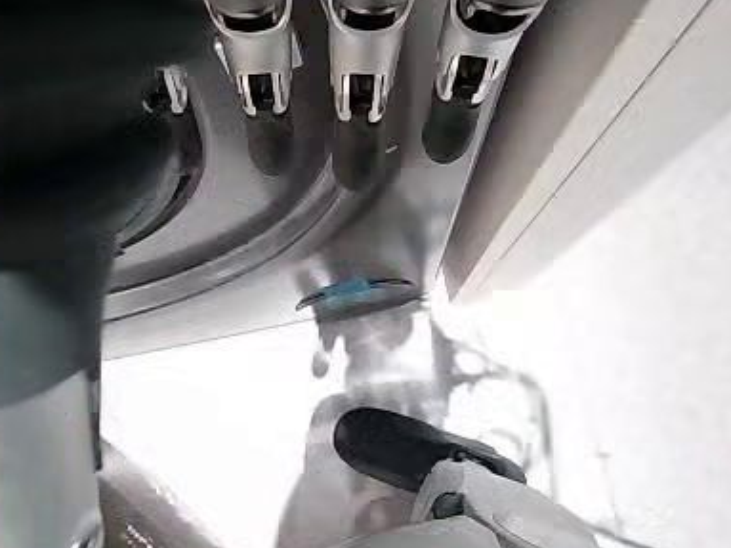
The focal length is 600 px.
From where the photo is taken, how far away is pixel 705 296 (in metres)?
0.631

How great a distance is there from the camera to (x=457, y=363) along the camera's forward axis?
624 millimetres

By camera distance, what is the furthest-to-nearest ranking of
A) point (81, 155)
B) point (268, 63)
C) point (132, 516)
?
point (132, 516) → point (268, 63) → point (81, 155)

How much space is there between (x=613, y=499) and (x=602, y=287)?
0.677 feet

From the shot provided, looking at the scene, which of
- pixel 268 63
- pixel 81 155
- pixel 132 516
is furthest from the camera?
pixel 132 516

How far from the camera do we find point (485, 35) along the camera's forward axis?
12.5 cm

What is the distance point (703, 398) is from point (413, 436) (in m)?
0.284

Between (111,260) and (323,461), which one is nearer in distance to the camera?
(111,260)

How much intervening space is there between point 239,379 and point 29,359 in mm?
566

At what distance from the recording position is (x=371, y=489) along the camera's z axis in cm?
61.6

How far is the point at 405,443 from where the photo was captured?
549 mm

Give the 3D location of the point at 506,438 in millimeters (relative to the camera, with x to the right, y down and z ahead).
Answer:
(140, 166, 622)

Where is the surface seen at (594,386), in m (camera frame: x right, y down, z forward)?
(0.221, 0.112, 0.622)

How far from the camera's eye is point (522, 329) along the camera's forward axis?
625 mm

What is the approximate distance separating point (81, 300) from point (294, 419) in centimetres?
57.1

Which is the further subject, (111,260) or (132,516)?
(132,516)

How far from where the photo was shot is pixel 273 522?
0.606 m

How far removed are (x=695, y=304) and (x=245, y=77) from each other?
0.603 meters

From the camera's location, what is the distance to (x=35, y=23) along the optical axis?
4.7cm

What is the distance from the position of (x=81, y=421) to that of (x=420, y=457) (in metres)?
0.491

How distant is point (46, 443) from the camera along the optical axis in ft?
0.233

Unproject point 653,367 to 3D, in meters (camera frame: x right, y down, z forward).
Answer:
(0.274, 0.092, 0.623)

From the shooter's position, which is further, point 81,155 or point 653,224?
point 653,224
